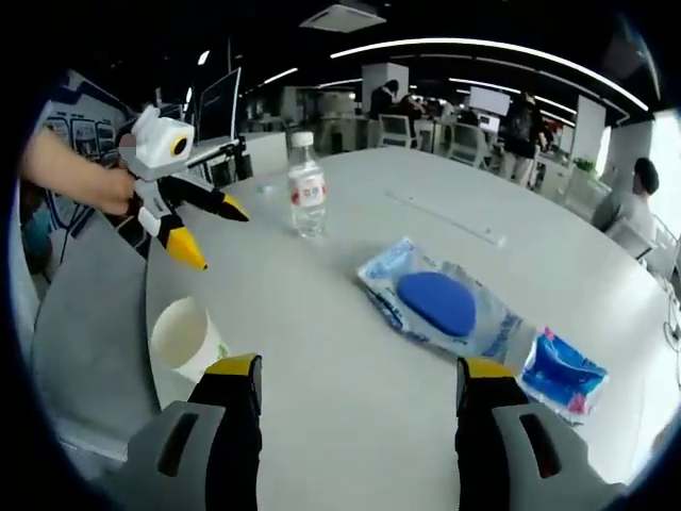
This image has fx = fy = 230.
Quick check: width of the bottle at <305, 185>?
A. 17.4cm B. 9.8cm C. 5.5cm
C
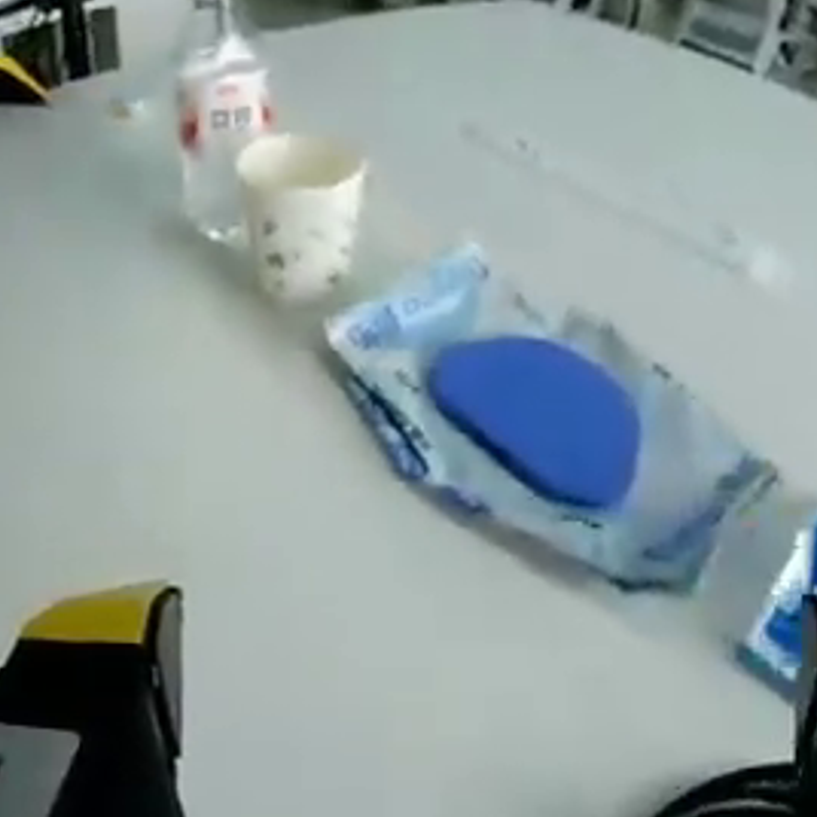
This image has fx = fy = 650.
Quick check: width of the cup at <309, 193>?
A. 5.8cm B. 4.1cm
A
